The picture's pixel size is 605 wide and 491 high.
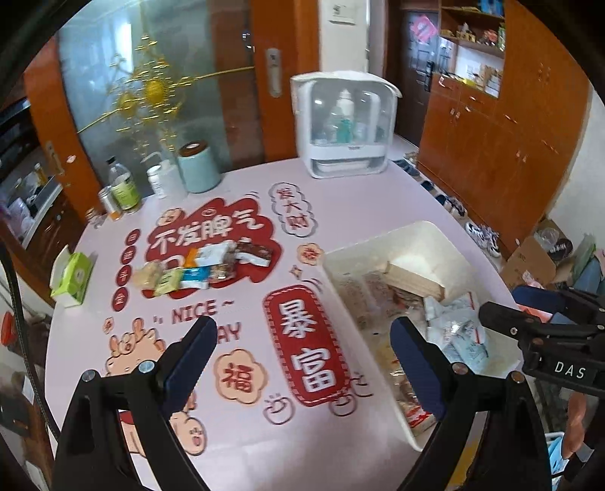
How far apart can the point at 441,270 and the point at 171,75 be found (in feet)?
2.732

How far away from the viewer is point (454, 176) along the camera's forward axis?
1.647 metres

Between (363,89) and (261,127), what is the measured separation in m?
0.334

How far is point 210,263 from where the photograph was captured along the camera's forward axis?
41.3 centimetres

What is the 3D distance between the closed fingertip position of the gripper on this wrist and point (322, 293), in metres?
0.280

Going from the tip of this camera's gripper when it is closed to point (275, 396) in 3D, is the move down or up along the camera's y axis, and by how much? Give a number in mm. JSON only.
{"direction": "down", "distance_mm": 171}

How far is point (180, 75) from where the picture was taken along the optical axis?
0.441 m

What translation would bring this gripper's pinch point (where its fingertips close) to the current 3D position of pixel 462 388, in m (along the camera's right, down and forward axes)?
(0.056, 0.011, -0.074)

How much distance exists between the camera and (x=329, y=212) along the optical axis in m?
0.544

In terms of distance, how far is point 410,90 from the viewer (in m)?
2.168

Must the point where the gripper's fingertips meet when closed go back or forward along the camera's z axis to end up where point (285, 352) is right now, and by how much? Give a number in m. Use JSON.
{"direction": "forward", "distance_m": 0.209}

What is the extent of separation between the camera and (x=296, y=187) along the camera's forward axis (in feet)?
2.014

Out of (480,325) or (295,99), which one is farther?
(295,99)

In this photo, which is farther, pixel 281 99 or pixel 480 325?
pixel 281 99

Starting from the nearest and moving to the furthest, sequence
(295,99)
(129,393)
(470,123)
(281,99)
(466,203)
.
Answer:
1. (129,393)
2. (295,99)
3. (281,99)
4. (470,123)
5. (466,203)

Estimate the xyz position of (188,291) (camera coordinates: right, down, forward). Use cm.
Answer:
(-21.9, 7.0, 41.2)

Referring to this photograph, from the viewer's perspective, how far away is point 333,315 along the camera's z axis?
377 millimetres

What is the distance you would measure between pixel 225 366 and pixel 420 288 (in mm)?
352

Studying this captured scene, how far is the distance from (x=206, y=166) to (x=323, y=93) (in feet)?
1.213

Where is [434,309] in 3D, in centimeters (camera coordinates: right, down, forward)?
(21.0, 8.4, 31.6)

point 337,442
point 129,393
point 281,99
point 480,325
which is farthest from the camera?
point 281,99

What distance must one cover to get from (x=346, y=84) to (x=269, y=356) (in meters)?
0.630

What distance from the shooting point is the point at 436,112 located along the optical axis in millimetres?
1530

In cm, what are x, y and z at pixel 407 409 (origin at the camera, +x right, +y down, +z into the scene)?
(14.9, 21.5, 24.8)

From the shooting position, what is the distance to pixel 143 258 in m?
0.470

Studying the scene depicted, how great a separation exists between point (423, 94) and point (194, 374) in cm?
317.4

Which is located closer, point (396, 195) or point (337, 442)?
point (337, 442)
